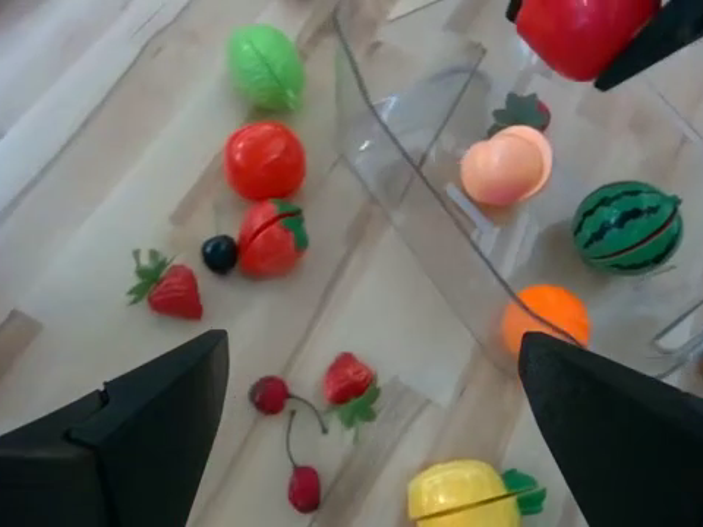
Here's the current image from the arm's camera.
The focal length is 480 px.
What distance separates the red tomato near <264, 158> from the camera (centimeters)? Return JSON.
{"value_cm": 29.6}
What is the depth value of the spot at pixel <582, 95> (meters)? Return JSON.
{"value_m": 0.401}
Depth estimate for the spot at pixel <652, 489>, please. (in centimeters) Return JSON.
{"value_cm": 7.0}
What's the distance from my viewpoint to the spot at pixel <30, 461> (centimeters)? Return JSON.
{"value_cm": 4.5}
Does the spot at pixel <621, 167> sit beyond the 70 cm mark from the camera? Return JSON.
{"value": false}
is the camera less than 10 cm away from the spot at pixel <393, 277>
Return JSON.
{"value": false}
